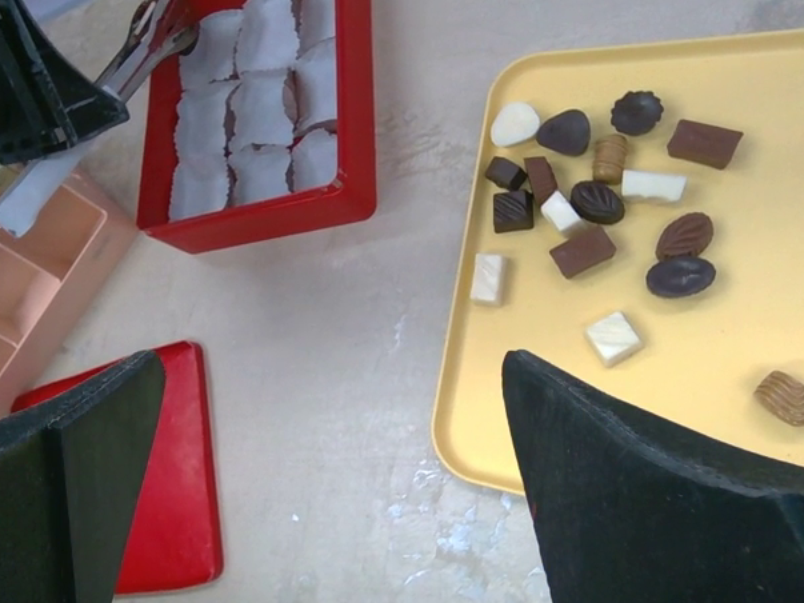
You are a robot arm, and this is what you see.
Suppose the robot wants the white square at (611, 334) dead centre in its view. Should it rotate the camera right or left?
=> right
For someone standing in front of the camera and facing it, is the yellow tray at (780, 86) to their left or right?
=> left
